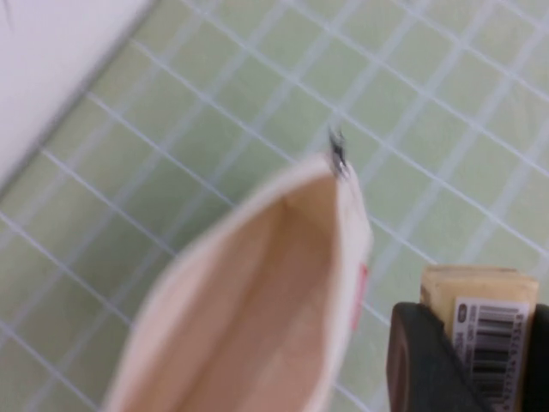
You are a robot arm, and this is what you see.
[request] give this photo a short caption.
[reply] a gripper holding a small labelled block beside an open pouch.
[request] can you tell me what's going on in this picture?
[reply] dark gripper fingers are holding a small tan block with a barcode-like label, next to an open, pale pouch on a surface with grid lines.
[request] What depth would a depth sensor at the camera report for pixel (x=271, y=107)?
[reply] 14.7 inches
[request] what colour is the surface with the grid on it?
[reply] it's a muted green with pale lines.
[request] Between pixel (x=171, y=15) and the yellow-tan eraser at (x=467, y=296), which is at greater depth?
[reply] pixel (x=171, y=15)
